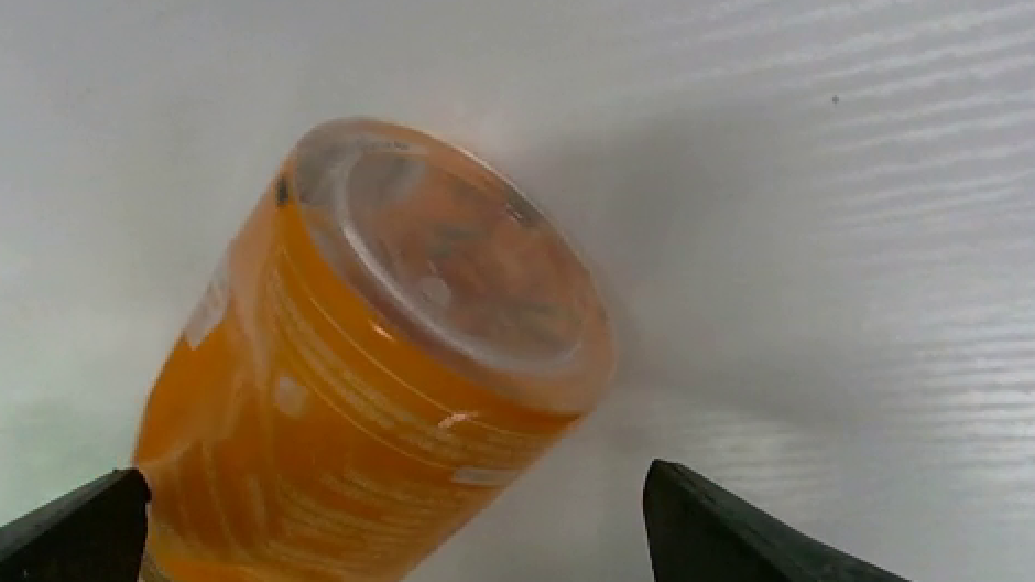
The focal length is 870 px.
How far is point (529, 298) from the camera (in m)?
0.148
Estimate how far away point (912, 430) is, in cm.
16.2
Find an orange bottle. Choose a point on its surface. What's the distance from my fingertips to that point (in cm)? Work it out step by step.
Where the fingertips would meet: at (394, 487), depth: about 14.9 cm
Orange bottle: at (399, 333), depth: about 11.9 cm
Forward = object depth - fingertip depth = 11.9 - 14.9 = -3.0 cm
Right of the fingertips: about 0.2 cm
Down from the fingertips: about -2.5 cm
Straight-line distance = sqrt(forward^2 + right^2 + down^2) = sqrt((-3.0)^2 + 0.2^2 + (-2.5)^2) = 3.9 cm
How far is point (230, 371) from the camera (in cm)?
13.5
